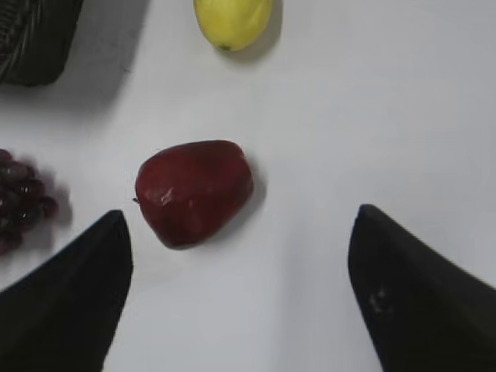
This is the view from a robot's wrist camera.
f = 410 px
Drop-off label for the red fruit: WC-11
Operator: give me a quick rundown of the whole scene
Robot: Several pieces of fruit sit spread out on a pale, flat surface, with a dark container partly in view at the top left. Two dark gripper fingers reach in from the bottom corners, and nothing is held between them.
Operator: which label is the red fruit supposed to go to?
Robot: WC-11
Operator: What is the remaining forward travel for the fingers to reach the red apple seen at (x=193, y=191), in centimetres?
Robot: 12.7
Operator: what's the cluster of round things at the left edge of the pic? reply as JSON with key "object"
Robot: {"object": "grapes"}
Operator: Give the horizontal offset in the image from the fingertips to the red apple seen at (x=193, y=191). Answer in centimetres.
Robot: left 2.9
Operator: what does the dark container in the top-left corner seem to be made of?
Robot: It looks like a dark woven material, maybe wicker.
